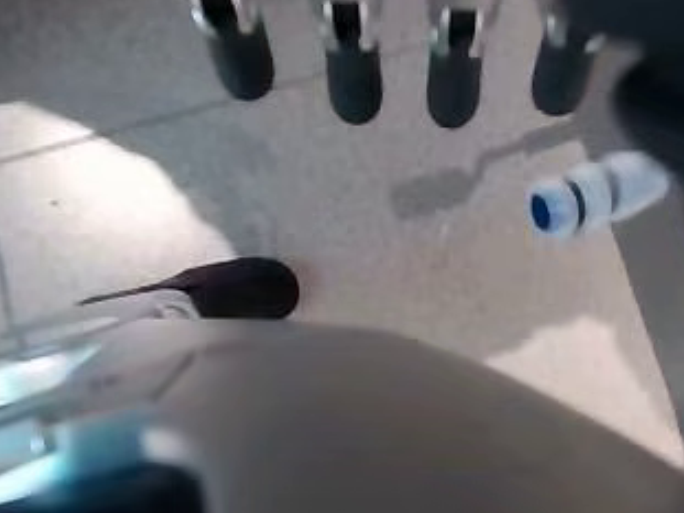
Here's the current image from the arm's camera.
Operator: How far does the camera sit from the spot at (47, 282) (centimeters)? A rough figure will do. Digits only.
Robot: 61
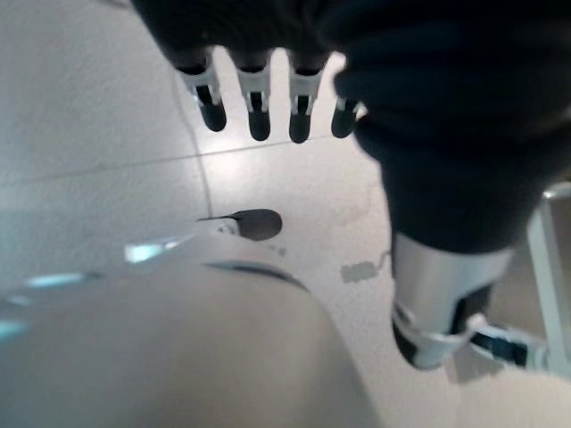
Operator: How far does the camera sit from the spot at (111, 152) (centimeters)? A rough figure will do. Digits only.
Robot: 57
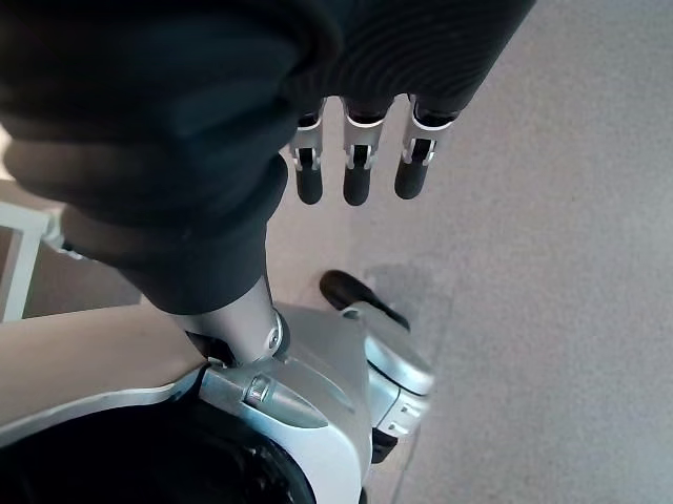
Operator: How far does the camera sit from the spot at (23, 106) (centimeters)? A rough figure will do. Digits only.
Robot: 5
